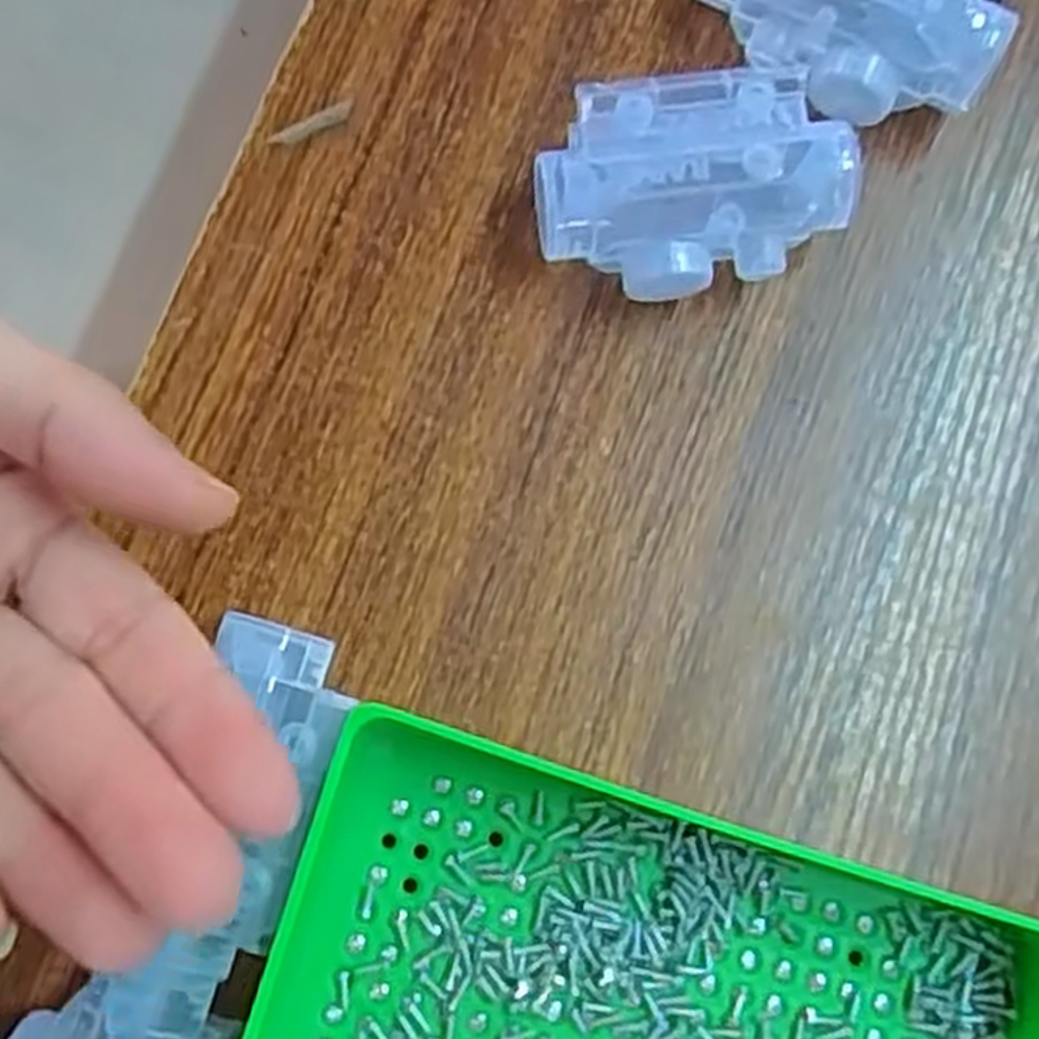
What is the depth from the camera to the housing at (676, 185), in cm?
25.1
